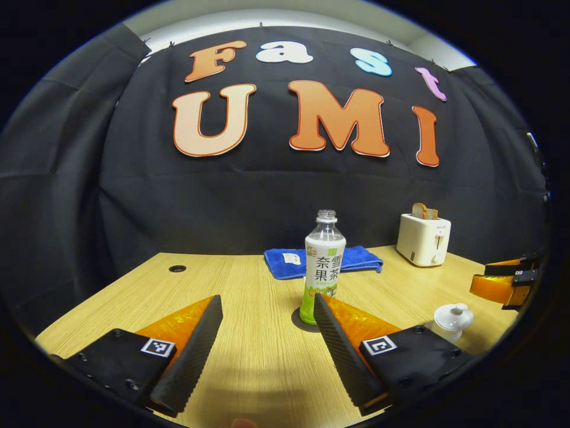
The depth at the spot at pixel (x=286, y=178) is 635 mm.
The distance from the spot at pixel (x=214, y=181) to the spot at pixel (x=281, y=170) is 231 mm.
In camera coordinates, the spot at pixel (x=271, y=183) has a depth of 632 mm.
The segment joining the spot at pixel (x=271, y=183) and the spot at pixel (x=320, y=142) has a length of 241 mm.
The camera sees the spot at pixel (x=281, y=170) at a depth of 627 mm.
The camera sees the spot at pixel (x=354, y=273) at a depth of 511 mm.
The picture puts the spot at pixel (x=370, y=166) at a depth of 647 mm.
